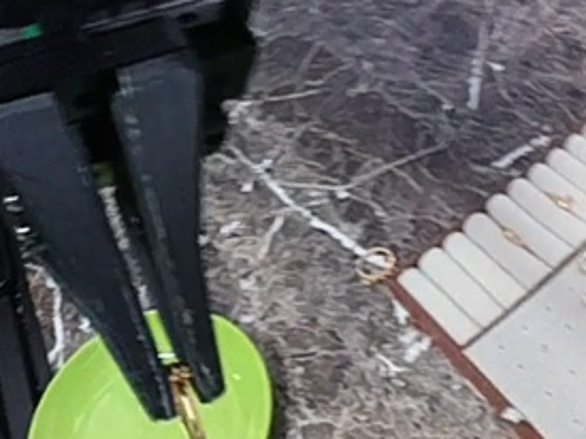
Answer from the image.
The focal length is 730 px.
Input: Which one is closer up, the spot at pixel (531, 148) or the spot at pixel (224, 54)?
Output: The spot at pixel (224, 54) sits closer.
Input: Which one is closer up, the spot at pixel (101, 9) or the spot at pixel (446, 324)?
Output: The spot at pixel (101, 9) sits closer.
Input: Which one is closer up, the spot at pixel (284, 258) or the spot at pixel (297, 52)?
Output: The spot at pixel (284, 258) sits closer.
Input: Please report the distance between the lens and the spot at pixel (350, 418).
Output: 35.9 centimetres.
